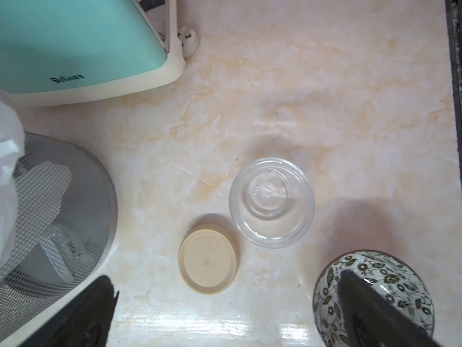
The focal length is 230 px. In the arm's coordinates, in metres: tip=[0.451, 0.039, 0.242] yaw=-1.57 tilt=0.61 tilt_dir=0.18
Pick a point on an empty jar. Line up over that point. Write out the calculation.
Empty jar: pixel (272, 203)
Going straight down, the gripper lands at: (246, 217)
Gap right in the picture ~ 0.036 m
Gap up in the picture ~ 0.020 m
Picture right, in the arm's axes = (cos(yaw), sin(yaw)) = (cos(-1.57), sin(-1.57)) = (0.001, -1.000)
Picture up, in the arm's axes = (-sin(yaw), cos(yaw)) = (1.000, 0.001)
Move = gap right * picture right + gap up * picture up = 0.036 * (0.001, -1.000) + 0.020 * (1.000, 0.001) = (0.020, -0.036) m
New position = tip + move = (0.451, 0.039) + (0.020, -0.036) = (0.471, 0.003) m
Distance to move = sqrt(0.020**2 + (-0.036)**2) = 0.041 m
Lined up already (within 0.02 m)? 0.041 >= 0.02, so no
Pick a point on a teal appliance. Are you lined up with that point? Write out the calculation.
Teal appliance: pixel (29, 28)
Going straight down, the gripper lands at: (246, 217)
Gap right in the picture ~ -0.198 m
Gap up in the picture ~ 0.174 m
Picture right, in the arm's axes = (cos(yaw), sin(yaw)) = (cos(-1.57), sin(-1.57)) = (0.001, -1.000)
Picture up, in the arm's axes = (-sin(yaw), cos(yaw)) = (1.000, 0.001)
Move = gap right * picture right + gap up * picture up = -0.198 * (0.001, -1.000) + 0.174 * (1.000, 0.001) = (0.174, 0.198) m
New position = tip + move = (0.451, 0.039) + (0.174, 0.198) = (0.625, 0.237) m
Distance to move = sqrt(0.174**2 + 0.198**2) = 0.264 m
Lined up (within 0.02 m)? 0.264 >= 0.02, so no
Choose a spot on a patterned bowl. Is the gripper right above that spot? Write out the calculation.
Patterned bowl: pixel (404, 285)
Going straight down, the gripper lands at: (246, 217)
Gap right in the picture ~ 0.181 m
Gap up in the picture ~ -0.062 m
Picture right, in the arm's axes = (cos(yaw), sin(yaw)) = (cos(-1.57), sin(-1.57)) = (0.001, -1.000)
Picture up, in the arm's axes = (-sin(yaw), cos(yaw)) = (1.000, 0.001)
Move = gap right * picture right + gap up * picture up = 0.181 * (0.001, -1.000) + (-0.062) * (1.000, 0.001) = (-0.062, -0.181) m
New position = tip + move = (0.451, 0.039) + (-0.062, -0.181) = (0.389, -0.142) m
Distance to move = sqrt((-0.062)**2 + (-0.181)**2) = 0.191 m
Lined up (within 0.02 m)? 0.191 >= 0.02, so no
